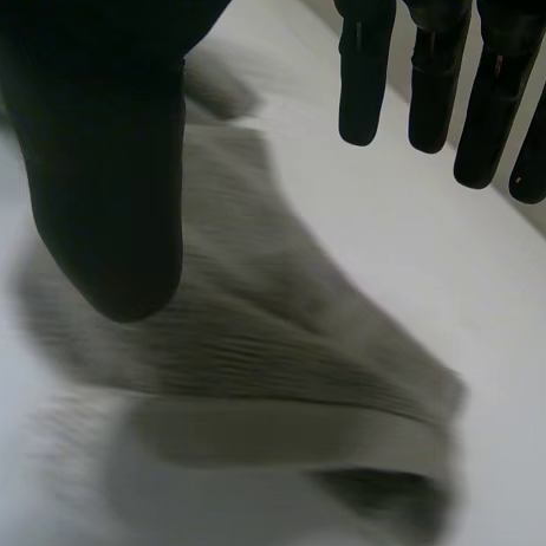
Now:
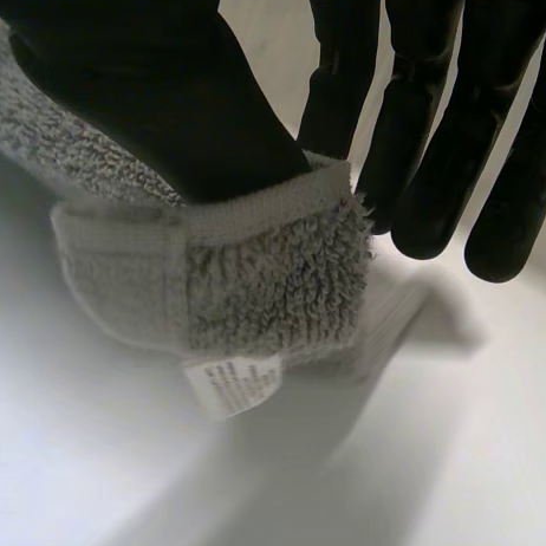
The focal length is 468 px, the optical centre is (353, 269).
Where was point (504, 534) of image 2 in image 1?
out of view
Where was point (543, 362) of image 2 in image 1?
out of view
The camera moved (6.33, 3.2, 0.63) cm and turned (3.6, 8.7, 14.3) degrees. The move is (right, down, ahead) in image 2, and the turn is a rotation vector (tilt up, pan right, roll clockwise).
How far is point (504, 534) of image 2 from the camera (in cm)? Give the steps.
Match in image 1: out of view, so can't triangulate
Depth by eye ≈ 34.7 cm
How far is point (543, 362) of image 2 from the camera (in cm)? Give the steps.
Match in image 1: out of view, so can't triangulate
Depth by eye ≈ 52.1 cm
